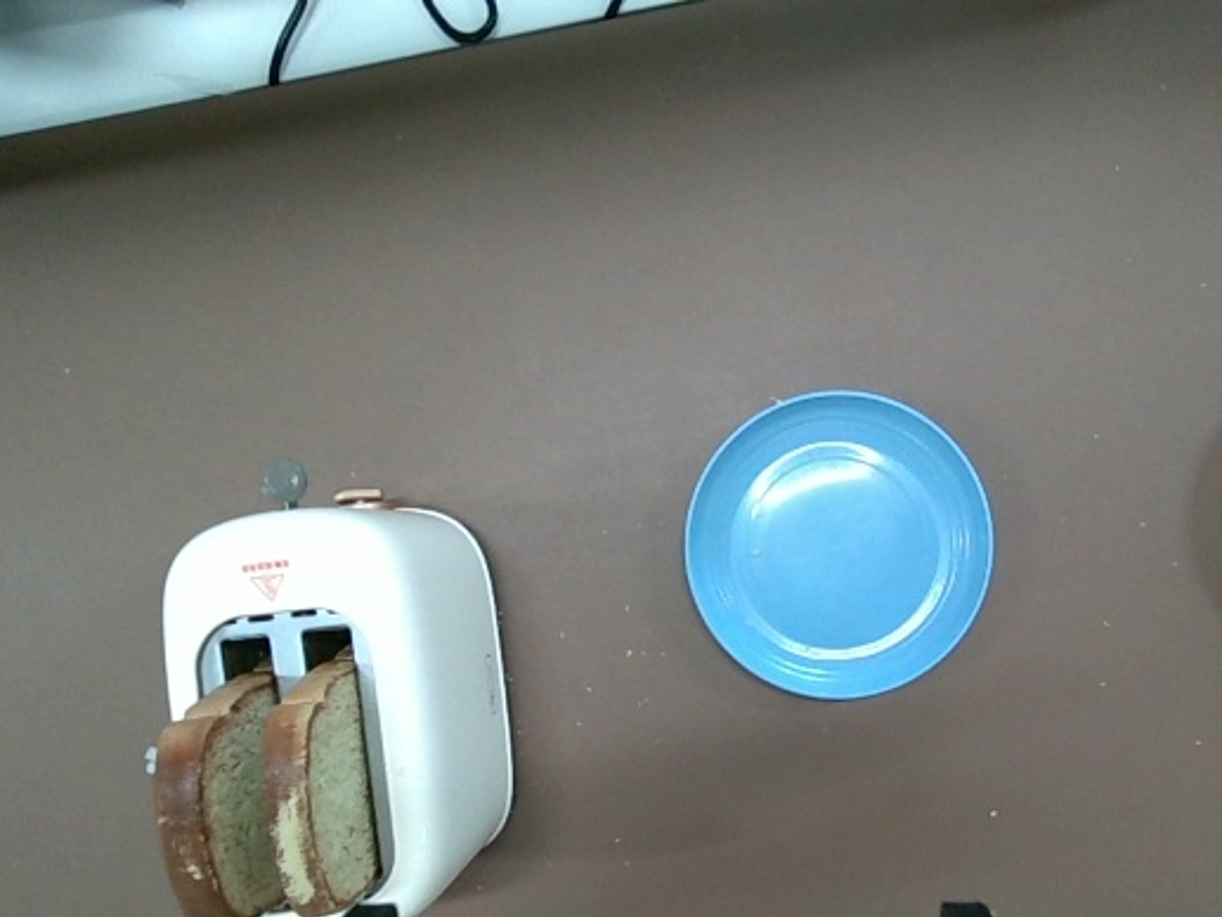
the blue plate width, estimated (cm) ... 20
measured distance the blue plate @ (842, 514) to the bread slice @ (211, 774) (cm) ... 39
